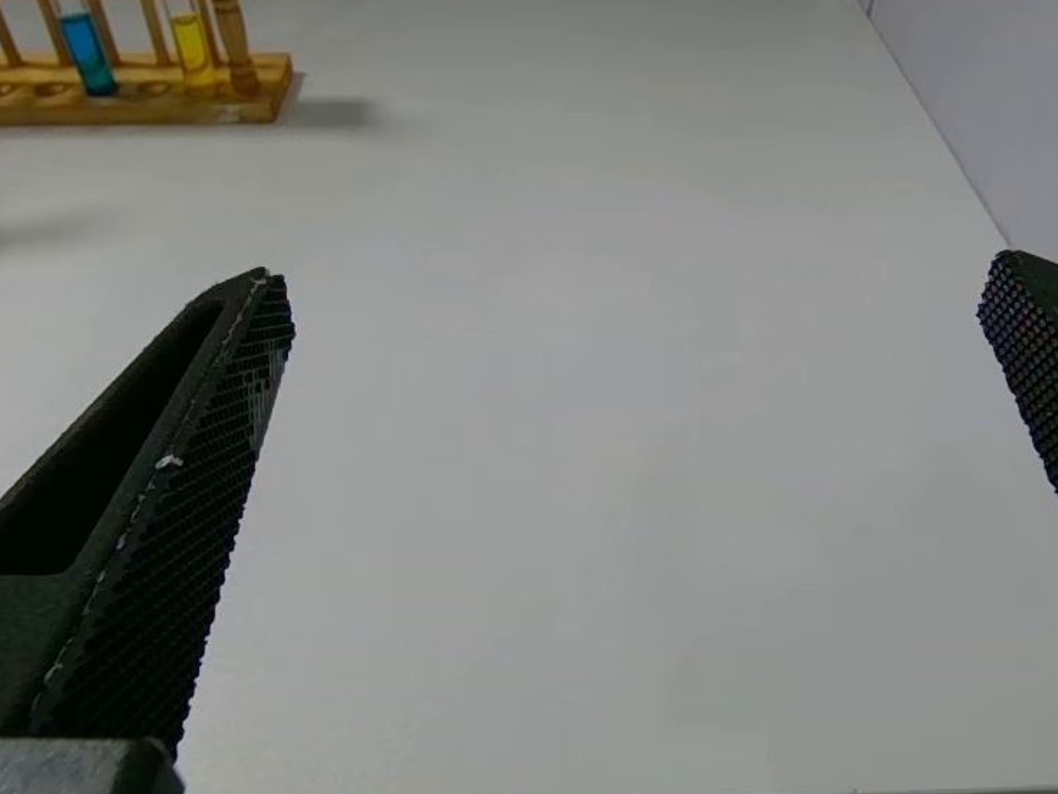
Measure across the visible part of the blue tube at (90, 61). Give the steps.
Real size ≈ 4.5 cm
Opposite edges: (72, 14), (103, 94)
Apparent size = sqrt((103 - 72)^2 + (94 - 14)^2) = 86 px
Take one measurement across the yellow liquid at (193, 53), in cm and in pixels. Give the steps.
Real size ≈ 4.9 cm
Opposite edges: (184, 14), (204, 96)
Apparent size = sqrt((204 - 184)^2 + (96 - 14)^2) = 84 px
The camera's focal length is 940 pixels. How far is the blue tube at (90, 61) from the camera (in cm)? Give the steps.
Depth = focal length * real size / apparent size = 940 * 4.5 / 86 = 49.2 cm
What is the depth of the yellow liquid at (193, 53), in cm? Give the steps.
Depth = focal length * real size / apparent size = 940 * 4.9 / 84 = 54.8 cm
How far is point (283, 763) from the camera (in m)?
0.27
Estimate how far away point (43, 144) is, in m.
0.52
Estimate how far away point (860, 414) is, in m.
0.39
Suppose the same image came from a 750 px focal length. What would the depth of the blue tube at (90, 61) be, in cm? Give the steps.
Depth = focal length * real size / apparent size = 750 * 4.5 / 86 = 39.2 cm
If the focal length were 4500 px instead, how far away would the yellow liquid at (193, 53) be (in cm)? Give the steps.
Depth = focal length * real size / apparent size = 4500 * 4.9 / 84 = 262.5 cm
